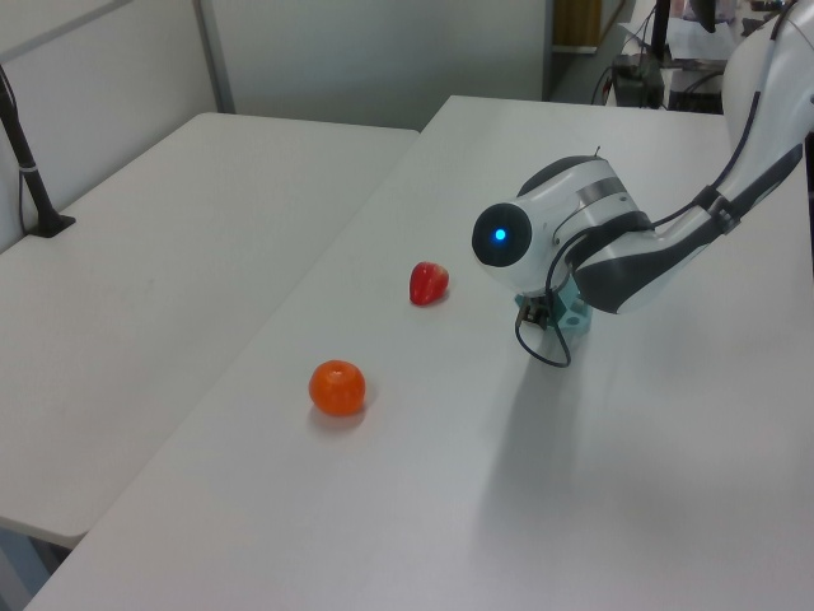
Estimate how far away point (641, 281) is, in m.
0.793
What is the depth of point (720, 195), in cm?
77.5
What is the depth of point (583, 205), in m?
0.817
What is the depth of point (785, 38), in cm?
73.9
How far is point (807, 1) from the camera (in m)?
0.752
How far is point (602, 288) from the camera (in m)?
0.807
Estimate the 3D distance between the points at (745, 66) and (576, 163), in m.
0.185
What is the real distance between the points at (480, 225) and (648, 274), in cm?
18.0
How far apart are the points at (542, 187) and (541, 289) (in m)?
0.144
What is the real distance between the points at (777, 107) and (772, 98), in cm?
1.0
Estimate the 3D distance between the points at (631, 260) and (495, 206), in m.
0.150
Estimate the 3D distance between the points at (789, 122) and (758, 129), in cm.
2.7
